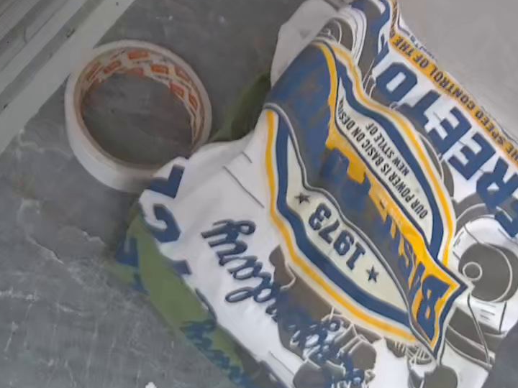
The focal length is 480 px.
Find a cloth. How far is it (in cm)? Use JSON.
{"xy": [365, 235], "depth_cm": 24.6}
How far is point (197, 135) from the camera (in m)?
0.32
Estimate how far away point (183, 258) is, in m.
0.23
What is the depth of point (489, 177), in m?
0.28
